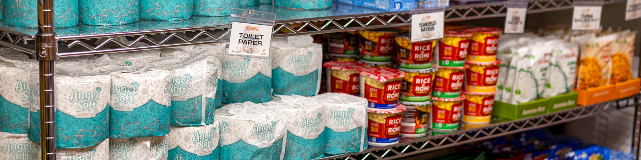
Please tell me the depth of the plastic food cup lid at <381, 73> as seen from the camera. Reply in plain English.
Close to 1.77 meters.
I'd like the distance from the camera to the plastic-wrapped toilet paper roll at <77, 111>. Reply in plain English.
1.40 meters, roughly.
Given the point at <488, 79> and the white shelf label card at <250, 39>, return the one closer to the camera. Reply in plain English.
The white shelf label card at <250, 39> is closer to the camera.
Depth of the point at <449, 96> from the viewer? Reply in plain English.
Somewhere near 1.92 meters.
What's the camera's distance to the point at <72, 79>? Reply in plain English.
The camera is 1.40 meters from the point at <72, 79>.
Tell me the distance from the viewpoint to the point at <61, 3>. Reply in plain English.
1.43 meters, roughly.
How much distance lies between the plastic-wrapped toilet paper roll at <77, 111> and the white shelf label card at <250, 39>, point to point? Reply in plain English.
Somewhere around 0.32 meters.
